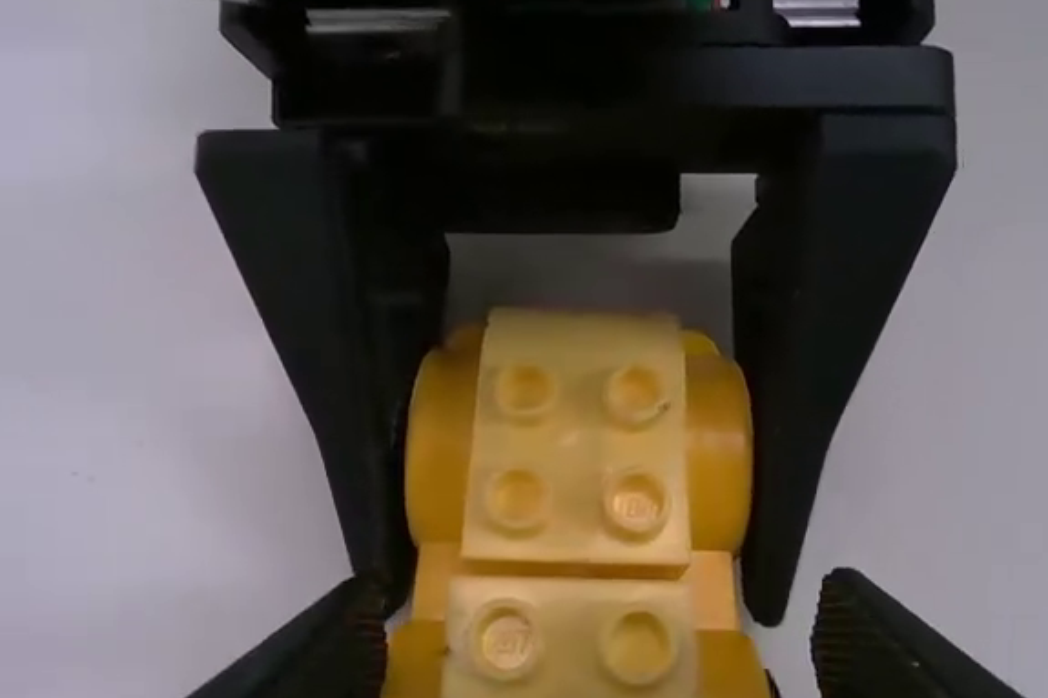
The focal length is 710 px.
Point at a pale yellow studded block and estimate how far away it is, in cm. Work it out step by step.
Location: (569, 675)
Edge pixels: (443, 681), (697, 681)
Size in the image = 697 - 443 = 254 px
Actual size ≈ 3.2 cm
Distance = focal length · actual size / size in the image = 710 · 3.2 / 254 = 8.9 cm
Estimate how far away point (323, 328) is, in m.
0.098
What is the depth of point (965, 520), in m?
0.142
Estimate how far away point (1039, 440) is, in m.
0.152
